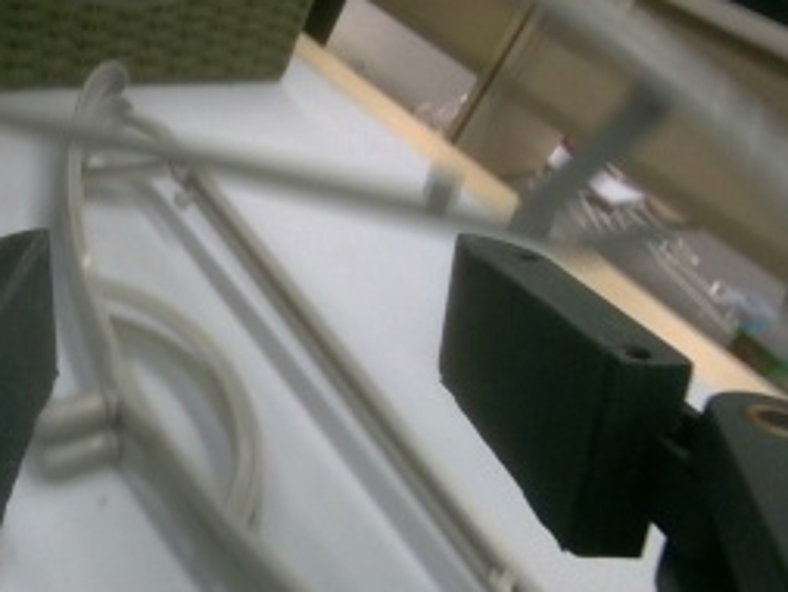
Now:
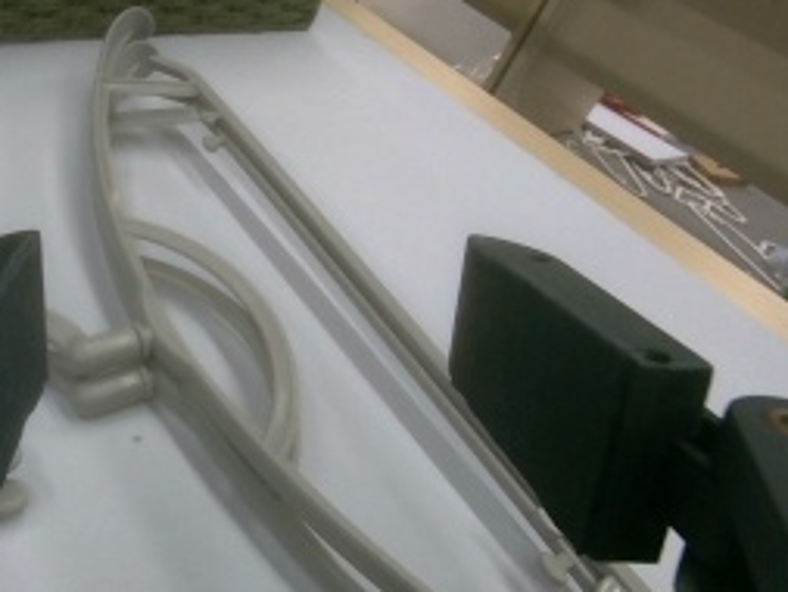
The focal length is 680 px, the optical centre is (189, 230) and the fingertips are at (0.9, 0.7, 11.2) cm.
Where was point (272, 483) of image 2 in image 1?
[231, 548]
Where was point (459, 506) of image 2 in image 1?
[412, 567]
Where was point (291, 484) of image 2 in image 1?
[248, 548]
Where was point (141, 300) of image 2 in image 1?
[109, 361]
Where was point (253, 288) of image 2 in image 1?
[218, 347]
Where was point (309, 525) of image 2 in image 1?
[268, 591]
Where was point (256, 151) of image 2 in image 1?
[225, 208]
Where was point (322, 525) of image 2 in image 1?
[278, 591]
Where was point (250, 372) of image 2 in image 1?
[214, 433]
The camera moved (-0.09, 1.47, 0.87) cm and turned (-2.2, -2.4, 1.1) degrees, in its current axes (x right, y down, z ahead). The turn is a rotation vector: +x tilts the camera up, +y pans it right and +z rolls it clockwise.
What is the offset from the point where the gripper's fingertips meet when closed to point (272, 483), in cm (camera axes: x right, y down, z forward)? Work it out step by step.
Same point in image 1: (231, 548)
Lens distortion: small
Without the rotation = (231, 548) rotated by (2.2, 2.4, -1.1) degrees = (265, 517)
Shift in y = 517 - 483 = 34 px
Pixels from centre = 517 - 230 = 287 px
Depth = (focal length · move down - pixels from centre · move ahead) / shift = (680 · 1.47 - 287 · 0.87) / 34 = (999.6 - 249.69) / 34 = 749.91 / 34 = 22.1 cm
Right of the camera = (x - centre x) · depth / focal length = (272 - 189) · 22.1 / 680 = 2.7 cm
Down from the camera = (y - centre y) · depth / focal length = (483 - 230) · 22.1 / 680 = 8.2 cm
Offset = (right, down, depth) - fingertips = (2.7, 8.2, 22.1) - (0.9, 0.7, 11.2) = (1.8, 7.5, 10.9) cm
Between the fingers? no
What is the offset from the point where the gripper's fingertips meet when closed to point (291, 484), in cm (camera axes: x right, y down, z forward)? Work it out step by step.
Same point in image 1: (248, 548)
Lens distortion: small
Without the rotation = (248, 548) rotated by (2.2, 2.4, -1.1) degrees = (281, 517)
Shift in y = 517 - 484 = 33 px
Pixels from centre = 517 - 230 = 287 px
Depth = (focal length · move down - pixels from centre · move ahead) / shift = (680 · 1.47 - 287 · 0.87) / 33 = (999.6 - 249.69) / 33 = 749.91 / 33 = 22.7 cm
Right of the camera = (x - centre x) · depth / focal length = (291 - 189) · 22.7 / 680 = 3.4 cm
Down from the camera = (y - centre y) · depth / focal length = (484 - 230) · 22.7 / 680 = 8.5 cm
Offset = (right, down, depth) - fingertips = (3.4, 8.5, 22.7) - (0.9, 0.7, 11.2) = (2.5, 7.8, 11.5) cm
Between the fingers? no
